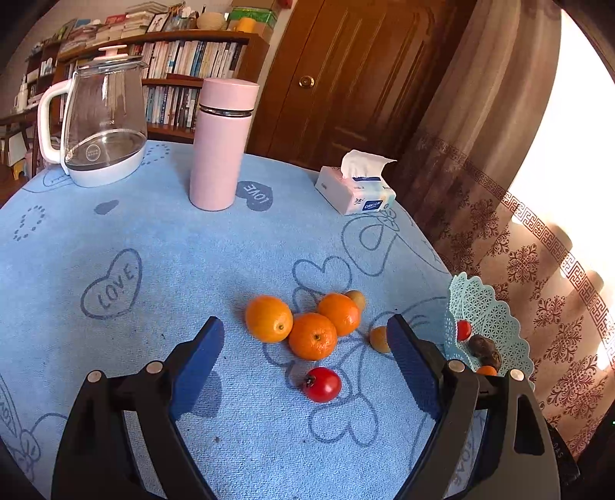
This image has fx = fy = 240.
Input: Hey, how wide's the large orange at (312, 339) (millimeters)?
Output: The large orange at (312, 339): about 38 mm.
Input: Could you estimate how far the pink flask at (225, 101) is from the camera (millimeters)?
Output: Approximately 192 mm.
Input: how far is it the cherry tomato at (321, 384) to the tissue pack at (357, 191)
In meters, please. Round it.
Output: About 0.29 m apart.
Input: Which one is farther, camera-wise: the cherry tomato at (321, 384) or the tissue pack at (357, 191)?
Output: Looks like the tissue pack.
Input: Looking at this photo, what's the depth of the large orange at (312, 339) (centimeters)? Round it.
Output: Looks like 17 cm.
